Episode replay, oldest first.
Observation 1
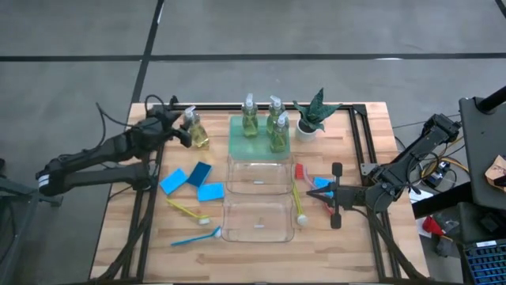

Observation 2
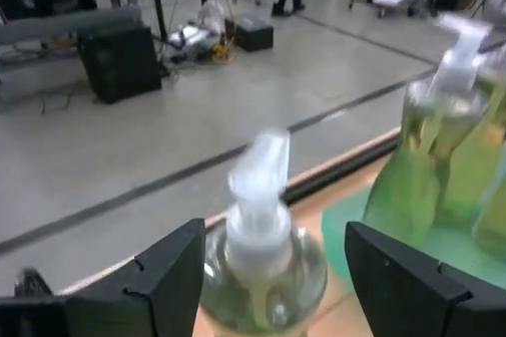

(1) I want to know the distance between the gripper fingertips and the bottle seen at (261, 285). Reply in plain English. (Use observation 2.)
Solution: Distance from the fingertips to the bottle seen at (261, 285): 2.9 cm.
